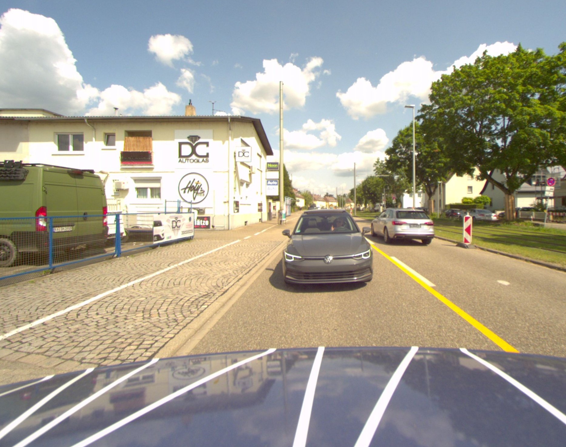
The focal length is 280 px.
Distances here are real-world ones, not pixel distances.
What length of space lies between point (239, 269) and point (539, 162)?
83.2 feet

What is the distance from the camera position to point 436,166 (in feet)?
107

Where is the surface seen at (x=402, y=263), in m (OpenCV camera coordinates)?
(3.44, 1.13, 7.50)

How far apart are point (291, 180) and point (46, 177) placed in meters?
66.8

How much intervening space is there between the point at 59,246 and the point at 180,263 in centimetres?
266

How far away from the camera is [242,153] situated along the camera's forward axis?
18.2 metres

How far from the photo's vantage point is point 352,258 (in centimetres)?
487

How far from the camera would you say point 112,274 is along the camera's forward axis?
24.6 ft

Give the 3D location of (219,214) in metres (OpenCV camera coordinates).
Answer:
(-3.88, -0.60, 18.70)

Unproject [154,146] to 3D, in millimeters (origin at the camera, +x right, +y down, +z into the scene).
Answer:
(-8043, -5005, 19032)

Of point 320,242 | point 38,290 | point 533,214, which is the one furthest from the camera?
point 533,214

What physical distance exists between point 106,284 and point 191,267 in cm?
196

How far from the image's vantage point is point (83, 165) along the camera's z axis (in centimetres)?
1981

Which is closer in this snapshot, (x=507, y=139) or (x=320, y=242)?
(x=320, y=242)

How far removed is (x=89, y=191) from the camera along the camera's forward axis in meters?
8.96

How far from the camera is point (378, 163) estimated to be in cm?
5371

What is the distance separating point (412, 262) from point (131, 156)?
18.3 metres

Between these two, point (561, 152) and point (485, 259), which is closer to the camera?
point (485, 259)

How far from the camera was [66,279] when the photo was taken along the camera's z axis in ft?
23.4

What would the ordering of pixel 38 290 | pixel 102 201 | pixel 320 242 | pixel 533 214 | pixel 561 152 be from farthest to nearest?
pixel 533 214, pixel 561 152, pixel 102 201, pixel 38 290, pixel 320 242

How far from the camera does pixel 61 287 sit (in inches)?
253

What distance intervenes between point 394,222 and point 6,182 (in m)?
10.9

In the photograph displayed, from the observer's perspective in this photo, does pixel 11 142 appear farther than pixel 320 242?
Yes
